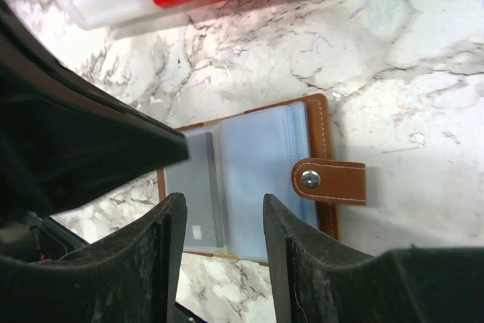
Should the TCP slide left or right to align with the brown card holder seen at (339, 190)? right
